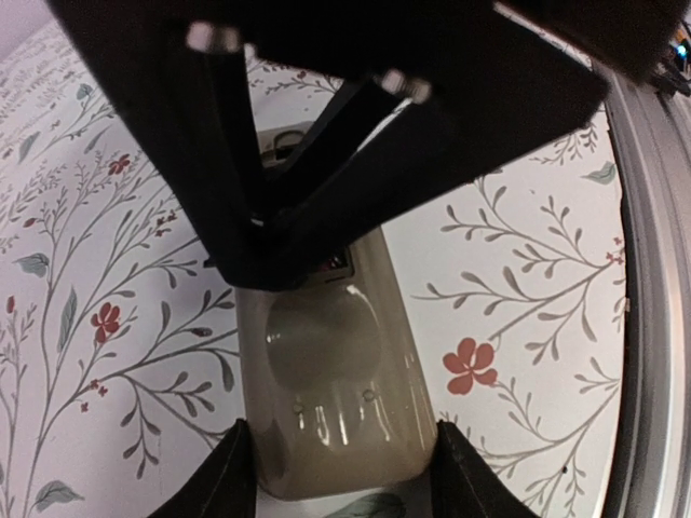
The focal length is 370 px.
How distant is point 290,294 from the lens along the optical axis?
97 mm

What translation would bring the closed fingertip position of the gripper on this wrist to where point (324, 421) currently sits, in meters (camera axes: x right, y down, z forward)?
(-0.005, -0.012, -0.013)

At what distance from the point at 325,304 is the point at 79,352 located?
10.2 centimetres

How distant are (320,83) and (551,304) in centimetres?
15.7

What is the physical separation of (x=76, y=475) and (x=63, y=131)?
8.32 inches

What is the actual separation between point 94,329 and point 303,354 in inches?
3.60

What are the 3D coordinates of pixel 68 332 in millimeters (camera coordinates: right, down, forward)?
(-110, 32, 118)

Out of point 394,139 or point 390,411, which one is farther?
point 390,411

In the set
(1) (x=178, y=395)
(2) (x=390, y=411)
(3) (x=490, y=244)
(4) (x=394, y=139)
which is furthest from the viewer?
(3) (x=490, y=244)

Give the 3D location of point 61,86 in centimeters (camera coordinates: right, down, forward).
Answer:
(-23.9, -14.2, 22.7)

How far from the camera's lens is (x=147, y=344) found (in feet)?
0.38

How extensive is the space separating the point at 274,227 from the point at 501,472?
94mm

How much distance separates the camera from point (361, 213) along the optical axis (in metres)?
0.06

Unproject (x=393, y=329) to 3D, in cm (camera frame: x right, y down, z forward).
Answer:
(1.4, 2.0, 9.6)

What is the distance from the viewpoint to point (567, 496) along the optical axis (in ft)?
0.27

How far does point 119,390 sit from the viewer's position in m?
0.11

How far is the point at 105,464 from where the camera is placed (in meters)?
0.09

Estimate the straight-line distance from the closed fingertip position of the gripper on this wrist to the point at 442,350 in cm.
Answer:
4.1

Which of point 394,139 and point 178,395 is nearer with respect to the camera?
point 394,139

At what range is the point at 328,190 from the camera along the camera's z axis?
64 mm

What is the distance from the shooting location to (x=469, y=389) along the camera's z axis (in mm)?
104

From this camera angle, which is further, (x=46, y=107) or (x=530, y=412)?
(x=46, y=107)

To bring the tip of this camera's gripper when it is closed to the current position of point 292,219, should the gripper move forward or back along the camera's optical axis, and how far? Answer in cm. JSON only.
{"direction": "back", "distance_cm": 2.3}

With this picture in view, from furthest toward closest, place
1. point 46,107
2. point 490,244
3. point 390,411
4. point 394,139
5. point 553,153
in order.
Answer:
1. point 46,107
2. point 553,153
3. point 490,244
4. point 390,411
5. point 394,139

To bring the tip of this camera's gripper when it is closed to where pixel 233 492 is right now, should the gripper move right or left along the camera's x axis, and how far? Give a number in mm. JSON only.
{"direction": "left", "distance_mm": 26}

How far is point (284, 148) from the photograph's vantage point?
5.11 inches

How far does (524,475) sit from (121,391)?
13.4 cm
